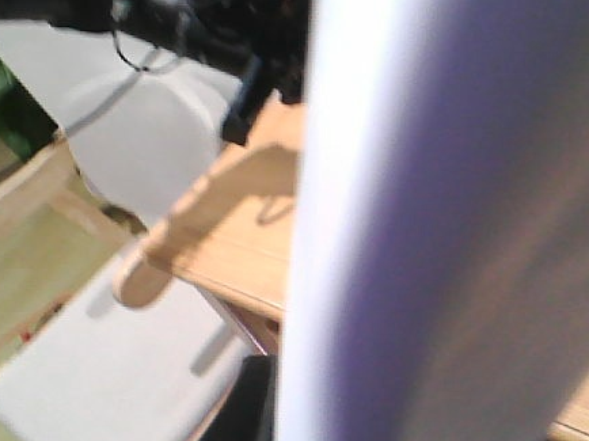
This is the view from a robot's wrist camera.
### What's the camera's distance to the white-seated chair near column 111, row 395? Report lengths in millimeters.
Roughly 1097 mm.

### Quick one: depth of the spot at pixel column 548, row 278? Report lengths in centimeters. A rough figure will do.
Roughly 13 cm.

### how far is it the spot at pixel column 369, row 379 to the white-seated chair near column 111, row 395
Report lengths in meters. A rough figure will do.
Roughly 1.10 m.

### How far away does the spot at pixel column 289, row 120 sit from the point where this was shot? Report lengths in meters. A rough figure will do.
Roughly 0.74 m.

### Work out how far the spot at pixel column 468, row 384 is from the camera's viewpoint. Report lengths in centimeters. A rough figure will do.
Roughly 11 cm.

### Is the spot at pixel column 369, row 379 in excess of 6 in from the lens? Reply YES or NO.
NO.

